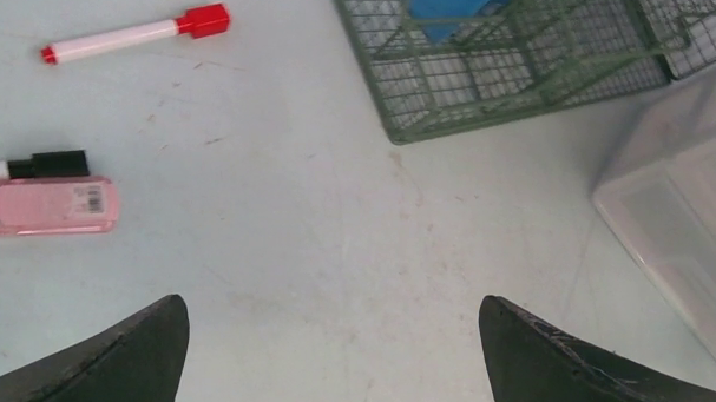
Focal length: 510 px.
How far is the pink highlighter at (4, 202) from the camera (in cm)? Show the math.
True size ≈ 2.3 cm
Endpoints: (4, 181), (6, 234)
Size in the image = √((6 − 4)² + (234 − 181)²) = 53 px
Depth = focal length × true size ÷ size in the image = 510 × 2.3 ÷ 53 = 22.1 cm
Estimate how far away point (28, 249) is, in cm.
23.0
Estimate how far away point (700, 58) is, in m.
0.527
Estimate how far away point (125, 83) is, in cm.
27.0
